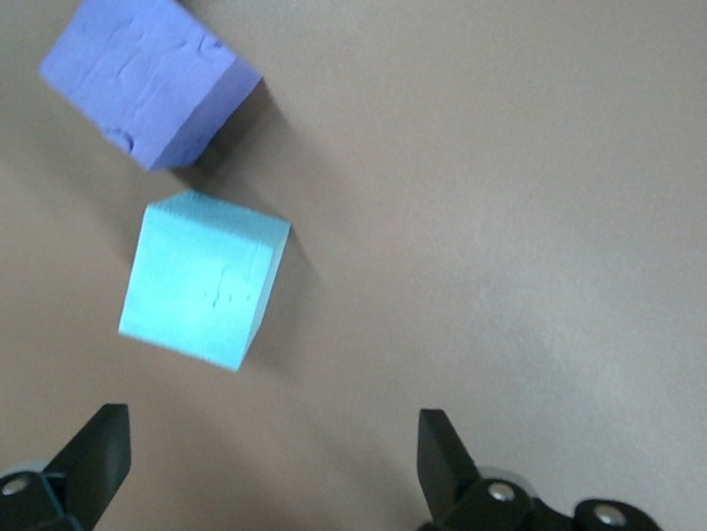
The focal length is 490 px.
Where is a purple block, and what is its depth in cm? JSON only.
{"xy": [147, 80], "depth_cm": 20.1}
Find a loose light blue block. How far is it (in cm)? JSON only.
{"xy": [203, 278], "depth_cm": 21.7}
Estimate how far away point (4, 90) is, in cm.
26.5
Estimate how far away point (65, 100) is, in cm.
26.3
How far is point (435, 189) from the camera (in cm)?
25.6
